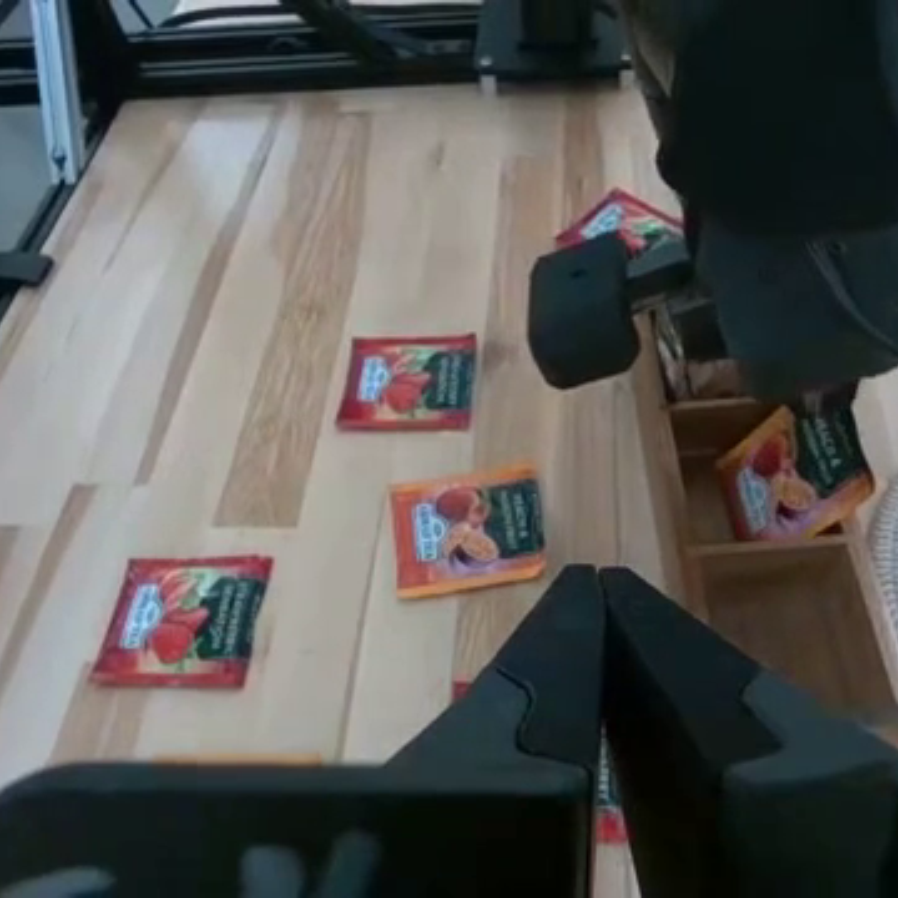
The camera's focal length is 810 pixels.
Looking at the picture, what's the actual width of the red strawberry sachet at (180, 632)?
about 7.0 centimetres
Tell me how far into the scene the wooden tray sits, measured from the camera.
about 36.6 centimetres
